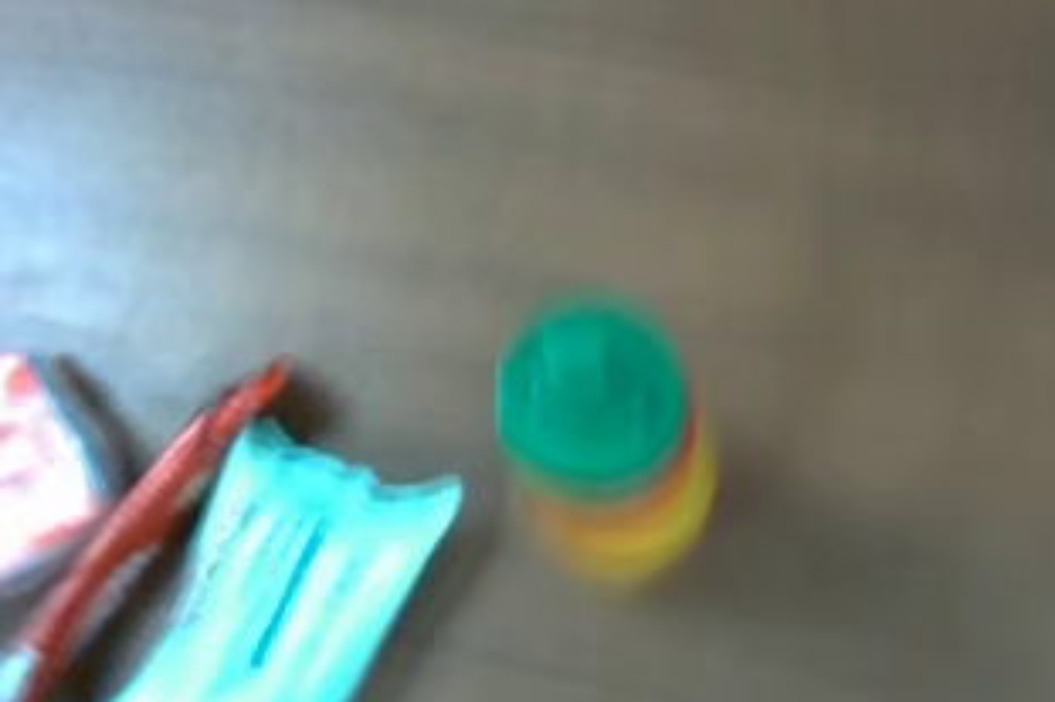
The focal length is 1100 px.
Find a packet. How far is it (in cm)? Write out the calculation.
Position in the image: (317, 537)
Edge pixels: (182, 602), (360, 678)
Span in pixels = sqrt((360 - 182)**2 + (678 - 602)**2) = 194 px
Actual span ~ 5.9 cm
Distance = focal length * actual span / span in pixels = 1100 * 5.9 / 194 = 33.5 cm
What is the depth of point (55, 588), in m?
0.374
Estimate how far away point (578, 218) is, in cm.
40.4
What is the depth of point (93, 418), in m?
0.386
